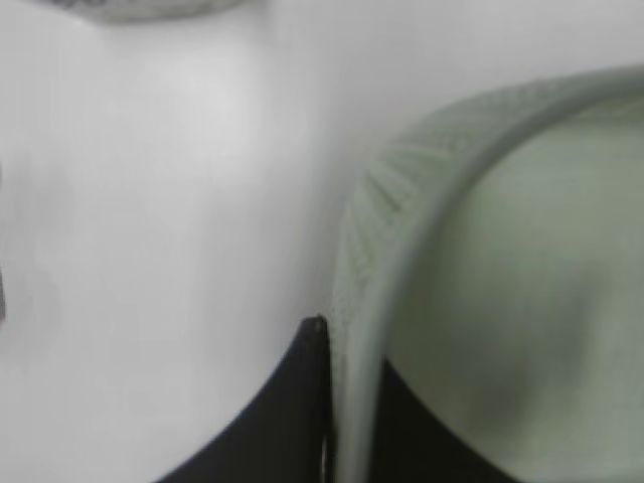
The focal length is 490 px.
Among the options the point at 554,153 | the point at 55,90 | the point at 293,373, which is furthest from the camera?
the point at 55,90

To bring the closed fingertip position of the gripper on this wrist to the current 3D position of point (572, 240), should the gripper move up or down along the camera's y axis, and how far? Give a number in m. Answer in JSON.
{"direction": "up", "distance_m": 0.026}

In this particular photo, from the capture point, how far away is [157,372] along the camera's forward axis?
238 mm

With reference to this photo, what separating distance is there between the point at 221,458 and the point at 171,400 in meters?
0.194

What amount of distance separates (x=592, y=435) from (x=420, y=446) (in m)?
0.152

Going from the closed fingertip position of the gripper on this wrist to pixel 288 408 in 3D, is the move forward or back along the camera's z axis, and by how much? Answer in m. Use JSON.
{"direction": "back", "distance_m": 0.041}

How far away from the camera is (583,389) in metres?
0.181

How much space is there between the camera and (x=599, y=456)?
187 millimetres

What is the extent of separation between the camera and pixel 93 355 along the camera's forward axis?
0.765 feet

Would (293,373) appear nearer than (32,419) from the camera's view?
Yes

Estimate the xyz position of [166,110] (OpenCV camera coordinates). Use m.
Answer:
(-0.066, -0.048, 0.210)

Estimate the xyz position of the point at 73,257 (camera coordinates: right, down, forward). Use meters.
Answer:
(-0.110, 0.014, 0.221)

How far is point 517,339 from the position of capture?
0.578 feet

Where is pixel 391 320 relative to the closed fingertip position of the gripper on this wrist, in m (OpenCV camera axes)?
(0.022, 0.002, 0.053)

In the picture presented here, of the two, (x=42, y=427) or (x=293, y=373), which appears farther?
(x=42, y=427)

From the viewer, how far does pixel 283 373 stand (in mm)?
91

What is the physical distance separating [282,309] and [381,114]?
101mm

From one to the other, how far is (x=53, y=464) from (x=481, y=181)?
23.9 cm

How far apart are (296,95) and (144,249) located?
9.6 centimetres

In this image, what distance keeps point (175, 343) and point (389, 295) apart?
11.6 centimetres

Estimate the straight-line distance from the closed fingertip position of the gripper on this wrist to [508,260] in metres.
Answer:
0.084

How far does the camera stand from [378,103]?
21.6 cm

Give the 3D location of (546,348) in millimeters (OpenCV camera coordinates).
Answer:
(80, 44, 178)

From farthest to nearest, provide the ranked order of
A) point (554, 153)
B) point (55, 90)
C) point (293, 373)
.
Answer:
point (55, 90) > point (554, 153) > point (293, 373)

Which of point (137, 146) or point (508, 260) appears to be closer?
point (508, 260)

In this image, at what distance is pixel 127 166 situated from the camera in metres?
0.214

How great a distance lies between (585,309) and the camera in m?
0.177
